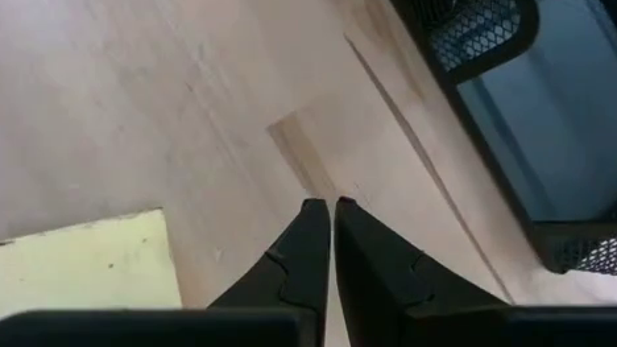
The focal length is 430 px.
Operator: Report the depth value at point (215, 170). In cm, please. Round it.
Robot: approximately 14 centimeters
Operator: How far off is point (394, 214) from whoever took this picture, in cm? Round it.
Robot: approximately 16 centimeters
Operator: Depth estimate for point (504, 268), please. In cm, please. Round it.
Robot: approximately 17 centimeters
